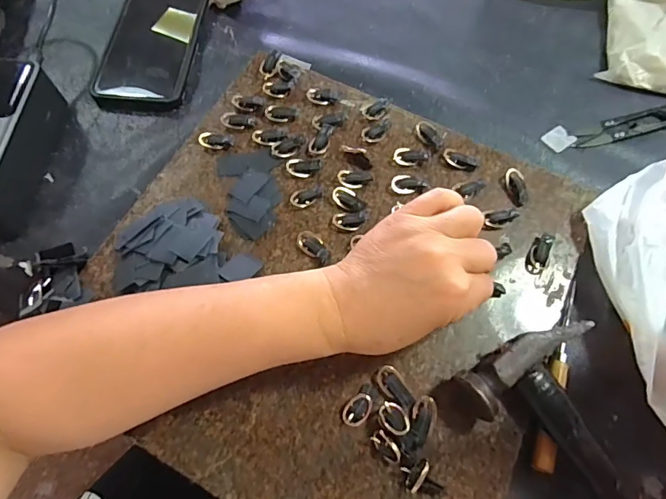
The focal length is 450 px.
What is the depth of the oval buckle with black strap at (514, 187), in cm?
33.1
